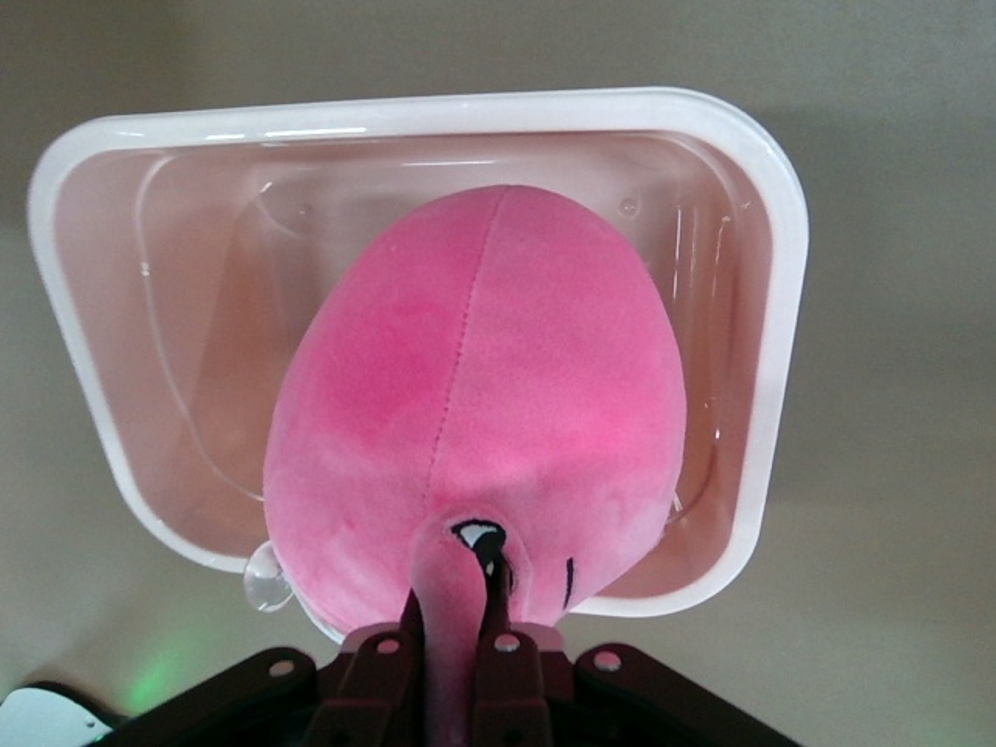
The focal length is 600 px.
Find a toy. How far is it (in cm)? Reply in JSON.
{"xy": [483, 400], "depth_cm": 16.2}
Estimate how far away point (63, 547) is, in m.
0.571
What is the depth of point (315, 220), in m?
0.386
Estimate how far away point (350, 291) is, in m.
0.184
